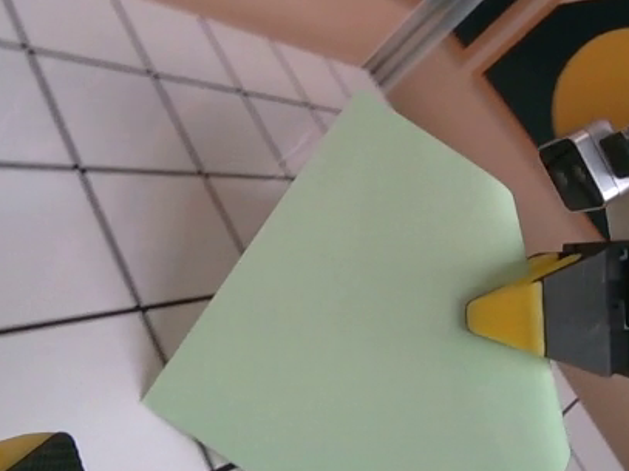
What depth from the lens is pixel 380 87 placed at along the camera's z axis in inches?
34.66

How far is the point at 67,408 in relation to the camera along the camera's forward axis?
0.952 feet

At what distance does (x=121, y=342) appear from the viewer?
0.331 metres

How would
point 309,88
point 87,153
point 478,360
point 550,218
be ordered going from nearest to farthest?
point 478,360, point 87,153, point 309,88, point 550,218

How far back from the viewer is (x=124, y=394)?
313 millimetres

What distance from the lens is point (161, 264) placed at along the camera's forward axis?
38.2 cm

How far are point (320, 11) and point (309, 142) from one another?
8.39 inches

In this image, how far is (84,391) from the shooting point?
30.1 centimetres

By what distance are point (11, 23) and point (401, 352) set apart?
33.8cm

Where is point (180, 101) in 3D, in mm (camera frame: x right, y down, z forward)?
(-107, -108, 498)

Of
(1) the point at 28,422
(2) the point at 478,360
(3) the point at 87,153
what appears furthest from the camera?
(3) the point at 87,153

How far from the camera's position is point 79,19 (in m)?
0.472

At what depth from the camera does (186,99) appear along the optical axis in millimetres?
504

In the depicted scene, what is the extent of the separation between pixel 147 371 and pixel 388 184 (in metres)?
0.162

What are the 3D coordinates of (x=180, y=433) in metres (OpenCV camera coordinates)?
(-0.070, 0.103, 0.321)

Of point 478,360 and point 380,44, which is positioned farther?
point 380,44

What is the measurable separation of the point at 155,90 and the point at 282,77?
194mm

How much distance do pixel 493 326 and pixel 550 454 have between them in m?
0.073

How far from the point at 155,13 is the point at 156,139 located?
0.550ft

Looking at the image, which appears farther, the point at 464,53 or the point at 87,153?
the point at 464,53

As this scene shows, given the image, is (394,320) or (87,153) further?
(87,153)

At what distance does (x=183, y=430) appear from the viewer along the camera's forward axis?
1.059 ft

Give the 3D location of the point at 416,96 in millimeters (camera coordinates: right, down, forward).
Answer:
(145, -198, 864)
